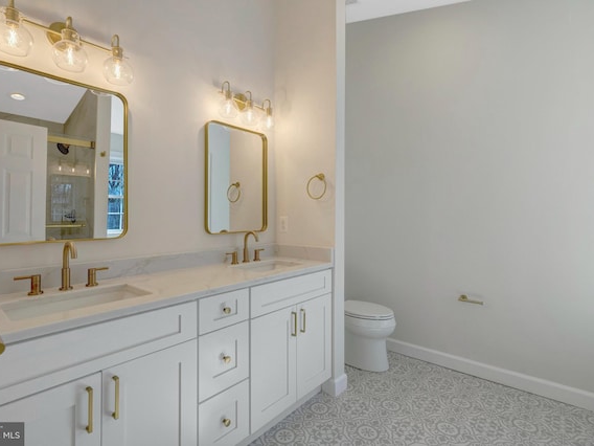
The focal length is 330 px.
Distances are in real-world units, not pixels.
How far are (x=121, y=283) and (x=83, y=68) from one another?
1002 mm

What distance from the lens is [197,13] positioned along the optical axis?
2.02 metres

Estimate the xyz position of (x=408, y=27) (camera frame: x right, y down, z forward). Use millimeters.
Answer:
(945, -1661, 2859)

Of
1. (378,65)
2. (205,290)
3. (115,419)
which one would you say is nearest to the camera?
(115,419)

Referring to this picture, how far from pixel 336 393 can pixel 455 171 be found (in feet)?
6.20

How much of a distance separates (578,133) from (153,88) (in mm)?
2633

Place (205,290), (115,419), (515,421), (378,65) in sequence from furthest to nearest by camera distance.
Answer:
(378,65), (515,421), (205,290), (115,419)

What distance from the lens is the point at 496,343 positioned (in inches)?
99.0

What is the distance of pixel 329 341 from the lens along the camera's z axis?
7.41ft

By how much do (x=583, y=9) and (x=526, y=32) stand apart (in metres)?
0.30

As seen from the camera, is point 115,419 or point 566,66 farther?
point 566,66

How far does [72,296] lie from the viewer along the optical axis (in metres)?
1.36

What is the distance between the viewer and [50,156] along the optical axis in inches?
56.8

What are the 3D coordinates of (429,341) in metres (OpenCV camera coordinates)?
(1.10, 0.99, 2.81)

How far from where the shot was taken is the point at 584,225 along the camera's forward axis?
218cm

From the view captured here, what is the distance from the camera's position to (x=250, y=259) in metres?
2.37

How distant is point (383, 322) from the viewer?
2.55 m

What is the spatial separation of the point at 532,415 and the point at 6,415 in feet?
8.65

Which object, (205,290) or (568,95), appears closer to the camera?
(205,290)

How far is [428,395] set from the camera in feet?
7.49

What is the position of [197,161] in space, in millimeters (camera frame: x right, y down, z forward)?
(-617, -377, 2026)

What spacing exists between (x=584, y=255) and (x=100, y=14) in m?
3.11
